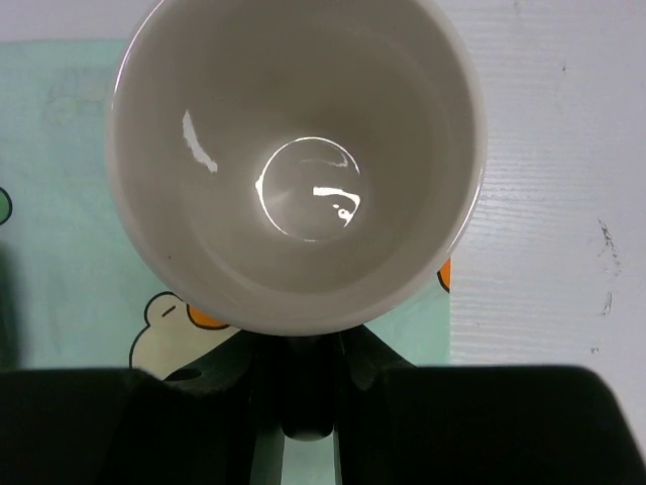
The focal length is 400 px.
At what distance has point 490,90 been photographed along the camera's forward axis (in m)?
0.186

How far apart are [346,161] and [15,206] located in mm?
157

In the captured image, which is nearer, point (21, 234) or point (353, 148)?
point (353, 148)

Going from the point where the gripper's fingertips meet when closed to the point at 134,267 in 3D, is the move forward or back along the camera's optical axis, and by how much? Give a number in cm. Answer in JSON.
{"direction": "forward", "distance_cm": 3.5}

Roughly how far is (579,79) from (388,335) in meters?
0.151

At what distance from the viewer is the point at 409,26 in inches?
3.44

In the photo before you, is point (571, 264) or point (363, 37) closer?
point (363, 37)

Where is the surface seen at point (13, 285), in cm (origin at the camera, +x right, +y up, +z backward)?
(-14.4, -1.8, -18.2)

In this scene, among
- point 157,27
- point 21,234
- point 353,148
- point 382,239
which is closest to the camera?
point 157,27

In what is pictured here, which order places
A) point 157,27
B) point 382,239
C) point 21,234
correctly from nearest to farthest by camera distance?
point 157,27 → point 382,239 → point 21,234

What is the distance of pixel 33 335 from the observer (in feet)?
0.599

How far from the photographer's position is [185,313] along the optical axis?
0.184 m

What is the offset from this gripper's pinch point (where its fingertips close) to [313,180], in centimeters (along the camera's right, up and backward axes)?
(0.1, 4.2, 1.0)

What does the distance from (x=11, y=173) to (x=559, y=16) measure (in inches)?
10.51

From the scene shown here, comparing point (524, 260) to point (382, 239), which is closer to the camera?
point (382, 239)

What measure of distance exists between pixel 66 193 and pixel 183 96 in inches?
4.77

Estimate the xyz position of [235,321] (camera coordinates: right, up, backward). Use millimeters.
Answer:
(-19, -16, -83)

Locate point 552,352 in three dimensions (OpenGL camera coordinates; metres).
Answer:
(0.109, -0.051, -0.188)

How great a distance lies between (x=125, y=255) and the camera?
184 millimetres

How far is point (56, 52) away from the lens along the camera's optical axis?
0.602 ft

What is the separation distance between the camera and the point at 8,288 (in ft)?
0.597

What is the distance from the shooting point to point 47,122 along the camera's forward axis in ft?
0.601

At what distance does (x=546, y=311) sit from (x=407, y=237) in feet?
0.416

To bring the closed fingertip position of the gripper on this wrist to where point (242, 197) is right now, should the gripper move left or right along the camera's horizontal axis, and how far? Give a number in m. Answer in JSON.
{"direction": "left", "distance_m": 0.021}

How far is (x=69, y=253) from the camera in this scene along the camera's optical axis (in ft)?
0.601

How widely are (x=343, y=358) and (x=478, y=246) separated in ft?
0.411

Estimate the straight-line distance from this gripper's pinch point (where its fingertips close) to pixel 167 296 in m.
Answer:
0.077
